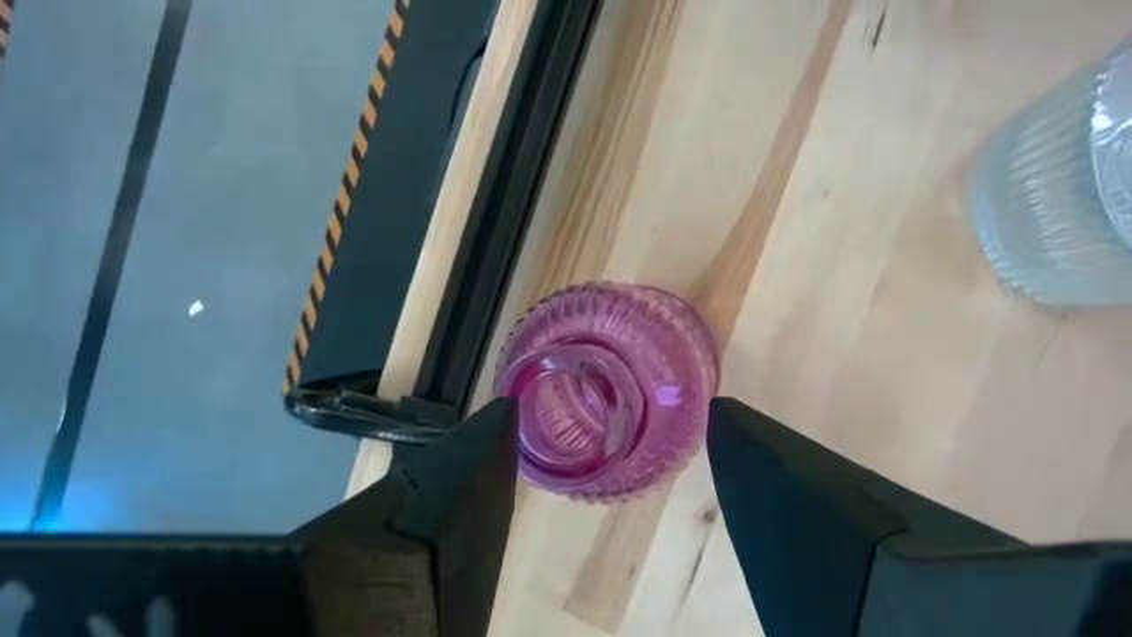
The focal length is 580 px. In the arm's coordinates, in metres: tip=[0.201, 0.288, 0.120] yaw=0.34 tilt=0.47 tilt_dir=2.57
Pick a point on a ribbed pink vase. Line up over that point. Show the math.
Ribbed pink vase: at (607, 370)
Spot straight below the gripper: (646, 406)
Offset right in the image ~ -0.009 m
Offset up in the image ~ 0.008 m
Image right, in the arm's axes = (cos(yaw), sin(yaw)) = (cos(0.34), sin(0.34)) = (0.943, 0.333)
Image up, in the arm's axes = (-sin(yaw), cos(yaw)) = (-0.333, 0.943)
Move = offset right * image right + offset up * image up = -0.009 * (0.943, 0.333) + 0.008 * (-0.333, 0.943) = (-0.011, 0.005) m
Goal = tip + move = (0.201, 0.288) + (-0.011, 0.005) = (0.190, 0.293) m
Length of the move = sqrt((-0.011)**2 + 0.005**2) = 0.012 m
Already lined up (within 0.02 m)? 0.012 < 0.02, so yes
